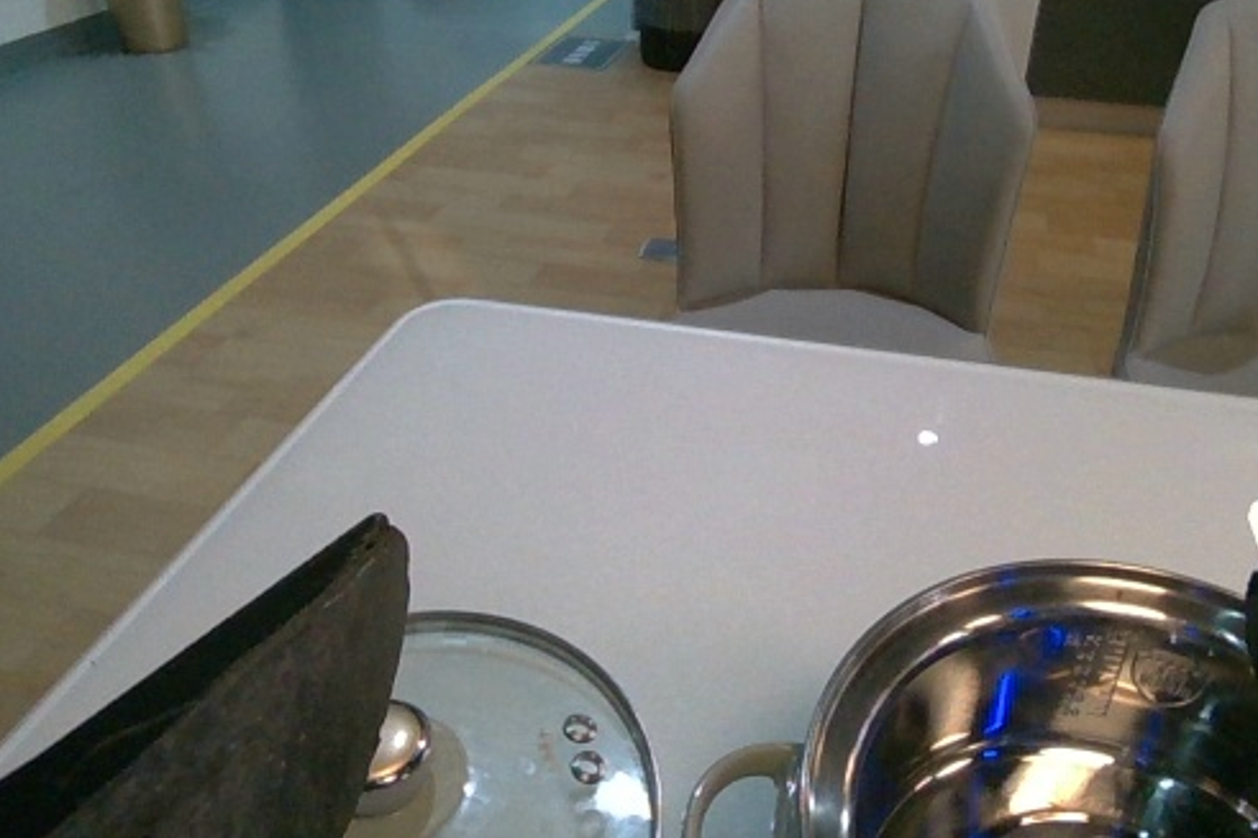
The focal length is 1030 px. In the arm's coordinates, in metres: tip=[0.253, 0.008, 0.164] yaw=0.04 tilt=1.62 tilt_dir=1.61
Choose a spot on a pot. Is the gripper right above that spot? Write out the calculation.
Pot: at (1036, 764)
Spot straight below the gripper: below the picture
Offset right in the picture ≈ 0.122 m
Offset up in the picture ≈ 0.203 m
Picture right, in the arm's axes = (cos(yaw), sin(yaw)) = (cos(0.04), sin(0.04)) = (0.999, 0.040)
Picture up, in the arm's axes = (-sin(yaw), cos(yaw)) = (-0.040, 0.999)
Move = offset right · picture right + offset up · picture up = 0.122 · (0.999, 0.040) + 0.203 · (-0.040, 0.999) = (0.114, 0.208) m
New position = tip + move = (0.253, 0.008) + (0.114, 0.208) = (0.367, 0.216) m
Distance to move = √(0.114² + 0.208²) = 0.237 m
Lined up (within 0.02 m)? 0.237 ≥ 0.02, so no
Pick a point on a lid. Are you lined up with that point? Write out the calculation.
Lid: at (531, 836)
Spot straight below the gripper: below the picture
Offset right in the picture ≈ -0.086 m
Offset up in the picture ≈ 0.224 m
Picture right, in the arm's axes = (cos(yaw), sin(yaw)) = (cos(0.04), sin(0.04)) = (0.999, 0.040)
Picture up, in the arm's axes = (-sin(yaw), cos(yaw)) = (-0.040, 0.999)
Move = offset right · picture right + offset up · picture up = -0.086 · (0.999, 0.040) + 0.224 · (-0.040, 0.999) = (-0.095, 0.220) m
New position = tip + move = (0.253, 0.008) + (-0.095, 0.220) = (0.158, 0.228) m
Distance to move = √((-0.095)² + 0.220²) = 0.240 m
Lined up (within 0.02 m)? 0.240 ≥ 0.02, so no
